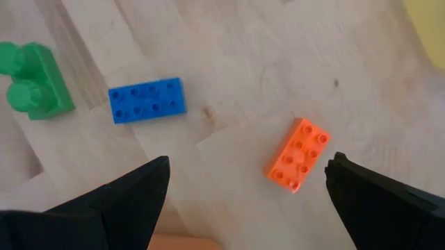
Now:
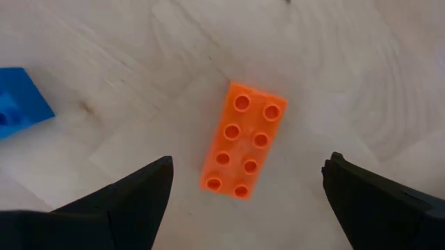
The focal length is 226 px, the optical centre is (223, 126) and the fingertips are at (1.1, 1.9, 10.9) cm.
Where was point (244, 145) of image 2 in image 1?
[303, 154]
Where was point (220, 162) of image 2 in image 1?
[287, 162]
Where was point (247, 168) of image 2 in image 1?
[301, 169]
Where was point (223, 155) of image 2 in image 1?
[290, 158]
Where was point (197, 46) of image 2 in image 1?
[283, 94]
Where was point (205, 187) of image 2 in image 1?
[273, 177]
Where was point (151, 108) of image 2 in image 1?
[246, 121]
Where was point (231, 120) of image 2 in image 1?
[300, 138]
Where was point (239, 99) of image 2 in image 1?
[306, 127]
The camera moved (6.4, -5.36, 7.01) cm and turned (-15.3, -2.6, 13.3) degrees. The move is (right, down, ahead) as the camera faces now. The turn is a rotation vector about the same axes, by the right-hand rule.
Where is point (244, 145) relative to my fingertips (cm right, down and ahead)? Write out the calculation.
Match in image 1: (303, 154)
Lens distortion: small
With the camera's turn undone = (303, 154) rotated by (15.3, 2.6, -13.3) degrees = (313, 73)
Disparity in y = 73 - 145 = -72 px
Pixels from centre = 73 - 126 = -53 px
Depth = (focal length * move down - pixels from centre * move ahead) / disparity = (226 * (-5.36) - (-53) * 7.01) / (-72) = (-1211.36 - (-371.53)) / (-72) = -839.83 / (-72) = 11.7 cm
Right of the camera = (x - centre x) * depth / focal length = (244 - 223) * 11.7 / 226 = 1.1 cm
Down from the camera = (y - centre y) * depth / focal length = (145 - 126) * 11.7 / 226 = 1.0 cm
Offset = (right, down, depth) - fingertips = (1.1, 1.0, 11.7) - (1.1, 1.9, 10.9) = (0.0, -0.9, 0.8) cm
Would closing now pinch that exact spot? maybe
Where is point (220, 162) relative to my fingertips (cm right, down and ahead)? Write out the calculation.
Match in image 1: (287, 162)
Lens distortion: small
With the camera's turn undone = (287, 162) rotated by (15.3, 2.6, -13.3) degrees = (298, 85)
Disparity in x = 298 - 220 = 78 px
Pixels from centre = 298 - 223 = 75 px
Depth = (focal length * move right - pixels from centre * move ahead) / disparity = (226 * 6.4 - 75 * 7.01) / 78 = (1446.4 - 525.75) / 78 = 920.65 / 78 = 11.8 cm
Right of the camera = (x - centre x) * depth / focal length = (220 - 223) * 11.8 / 226 = -0.2 cm
Down from the camera = (y - centre y) * depth / focal length = (162 - 126) * 11.8 / 226 = 1.9 cm
Offset = (right, down, depth) - fingertips = (-0.2, 1.9, 11.8) - (1.1, 1.9, 10.9) = (-1.3, 0.0, 0.9) cm
Would closing now pinch that exact spot? maybe
